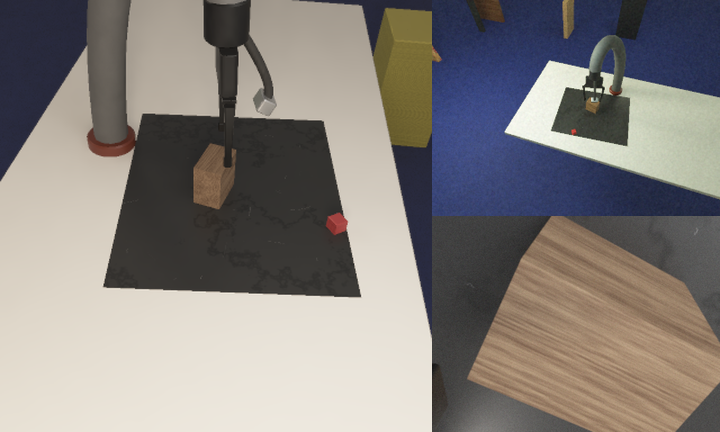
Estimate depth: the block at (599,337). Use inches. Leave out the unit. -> 4.1
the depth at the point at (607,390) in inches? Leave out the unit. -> 4.5
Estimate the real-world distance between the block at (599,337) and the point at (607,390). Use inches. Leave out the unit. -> 0.8
